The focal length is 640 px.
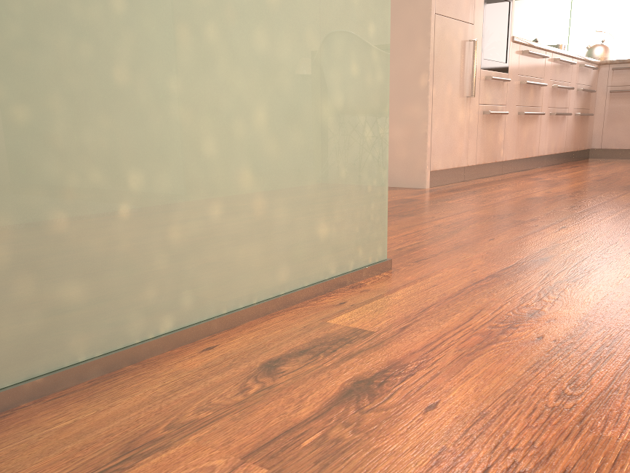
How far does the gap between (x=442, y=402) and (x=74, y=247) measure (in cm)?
54

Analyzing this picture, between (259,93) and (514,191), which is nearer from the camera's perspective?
(259,93)

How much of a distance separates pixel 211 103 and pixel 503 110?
368 centimetres

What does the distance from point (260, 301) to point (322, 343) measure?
21 cm

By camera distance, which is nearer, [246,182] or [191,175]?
[191,175]

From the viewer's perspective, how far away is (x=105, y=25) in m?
0.91

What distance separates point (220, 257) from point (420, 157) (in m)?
2.63

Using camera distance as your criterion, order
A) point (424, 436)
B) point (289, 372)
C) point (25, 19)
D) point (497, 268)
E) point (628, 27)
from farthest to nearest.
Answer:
point (628, 27) > point (497, 268) > point (289, 372) > point (25, 19) > point (424, 436)

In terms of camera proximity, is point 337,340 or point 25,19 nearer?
point 25,19

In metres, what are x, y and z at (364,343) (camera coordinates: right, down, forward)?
(0.08, 0.18, 1.05)

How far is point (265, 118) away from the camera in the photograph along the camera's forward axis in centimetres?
118

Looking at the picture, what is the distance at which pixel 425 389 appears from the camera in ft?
2.81

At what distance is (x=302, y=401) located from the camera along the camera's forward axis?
83 centimetres

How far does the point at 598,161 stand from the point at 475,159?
7.52 feet

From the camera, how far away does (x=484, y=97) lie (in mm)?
4121

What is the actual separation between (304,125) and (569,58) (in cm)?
483

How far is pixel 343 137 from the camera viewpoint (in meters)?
1.39

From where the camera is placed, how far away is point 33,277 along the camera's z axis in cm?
84

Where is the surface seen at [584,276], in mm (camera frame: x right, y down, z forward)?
(633, 93, 1496)

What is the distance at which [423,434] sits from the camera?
0.73m

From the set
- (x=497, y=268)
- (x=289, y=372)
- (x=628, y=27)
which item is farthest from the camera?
(x=628, y=27)

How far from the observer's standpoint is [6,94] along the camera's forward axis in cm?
80

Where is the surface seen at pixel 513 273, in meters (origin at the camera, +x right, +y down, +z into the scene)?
(0.48, 0.09, 1.54)
